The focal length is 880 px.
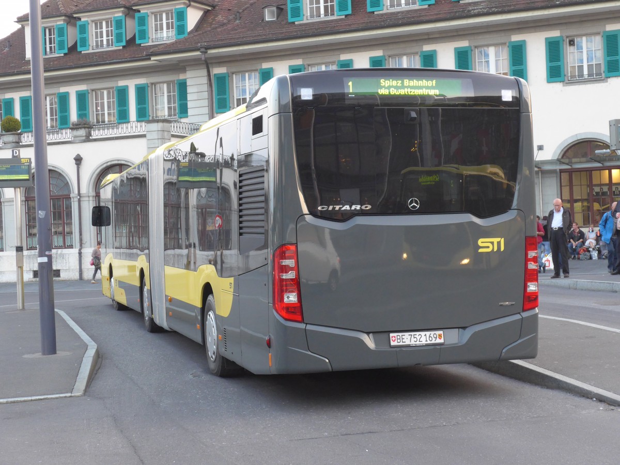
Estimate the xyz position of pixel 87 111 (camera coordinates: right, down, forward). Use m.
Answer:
(-10.44, -5.67, 41.38)

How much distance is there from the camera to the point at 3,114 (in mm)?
43656

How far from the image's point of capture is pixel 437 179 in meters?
7.43

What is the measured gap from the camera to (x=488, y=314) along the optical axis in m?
7.55

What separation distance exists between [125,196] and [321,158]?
9.66 meters

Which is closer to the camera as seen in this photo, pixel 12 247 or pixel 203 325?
pixel 203 325

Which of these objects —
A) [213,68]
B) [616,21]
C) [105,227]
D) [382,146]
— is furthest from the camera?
[213,68]

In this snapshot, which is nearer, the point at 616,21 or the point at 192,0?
the point at 616,21

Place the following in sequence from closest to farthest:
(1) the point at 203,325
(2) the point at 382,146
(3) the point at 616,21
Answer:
(2) the point at 382,146, (1) the point at 203,325, (3) the point at 616,21

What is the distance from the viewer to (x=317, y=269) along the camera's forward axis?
23.7ft

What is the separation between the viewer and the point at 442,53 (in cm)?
3300

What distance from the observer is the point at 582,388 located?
754 cm

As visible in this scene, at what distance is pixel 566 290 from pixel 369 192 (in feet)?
40.5

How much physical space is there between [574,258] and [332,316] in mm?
23148

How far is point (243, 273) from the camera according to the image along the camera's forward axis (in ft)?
26.6

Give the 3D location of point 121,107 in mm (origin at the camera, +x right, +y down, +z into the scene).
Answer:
(-8623, -5737, 40469)

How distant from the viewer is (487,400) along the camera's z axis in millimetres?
7598

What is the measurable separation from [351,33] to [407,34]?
216 centimetres

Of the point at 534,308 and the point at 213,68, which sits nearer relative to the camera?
the point at 534,308

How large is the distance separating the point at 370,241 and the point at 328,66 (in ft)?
94.0

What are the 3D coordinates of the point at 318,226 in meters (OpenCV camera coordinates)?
(0.07, -0.05, 7.20)

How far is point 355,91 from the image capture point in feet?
24.1

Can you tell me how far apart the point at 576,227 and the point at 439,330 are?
75.6ft
